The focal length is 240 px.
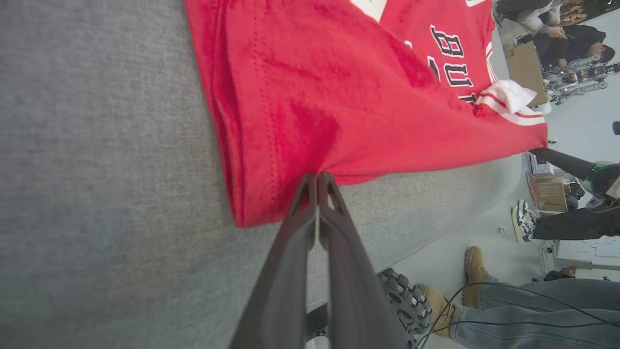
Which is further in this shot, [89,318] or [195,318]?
[195,318]

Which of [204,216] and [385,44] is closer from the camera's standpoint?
[204,216]

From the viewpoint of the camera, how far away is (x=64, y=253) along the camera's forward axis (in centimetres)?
7.1

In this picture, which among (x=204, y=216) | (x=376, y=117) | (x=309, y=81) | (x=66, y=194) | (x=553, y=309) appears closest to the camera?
(x=66, y=194)

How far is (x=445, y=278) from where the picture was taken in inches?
38.93

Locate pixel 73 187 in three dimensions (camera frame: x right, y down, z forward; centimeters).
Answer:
(-7.5, 0.7, 7.2)

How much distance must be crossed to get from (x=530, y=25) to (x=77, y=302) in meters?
3.800

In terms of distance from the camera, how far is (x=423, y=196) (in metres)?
0.213

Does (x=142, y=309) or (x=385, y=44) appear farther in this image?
(x=385, y=44)

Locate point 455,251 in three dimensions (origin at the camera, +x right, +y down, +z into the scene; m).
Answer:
(0.674, 0.394, 1.081)

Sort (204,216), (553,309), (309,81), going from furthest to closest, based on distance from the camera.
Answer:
(553,309) → (309,81) → (204,216)

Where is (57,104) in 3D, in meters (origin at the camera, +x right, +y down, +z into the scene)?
(-0.078, -0.019, 0.069)

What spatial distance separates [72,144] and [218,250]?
0.064 meters

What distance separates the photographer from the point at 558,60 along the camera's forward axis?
2387mm

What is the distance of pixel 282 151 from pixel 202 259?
5.7 cm

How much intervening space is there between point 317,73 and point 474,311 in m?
1.014

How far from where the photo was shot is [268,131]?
10.6 centimetres

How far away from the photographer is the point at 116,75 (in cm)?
7.8

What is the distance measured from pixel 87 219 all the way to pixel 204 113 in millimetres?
54

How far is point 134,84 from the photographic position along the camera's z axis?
0.081 meters

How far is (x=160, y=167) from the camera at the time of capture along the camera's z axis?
3.42 inches

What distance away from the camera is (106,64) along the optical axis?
0.249 feet

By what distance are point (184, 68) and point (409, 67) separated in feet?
0.508
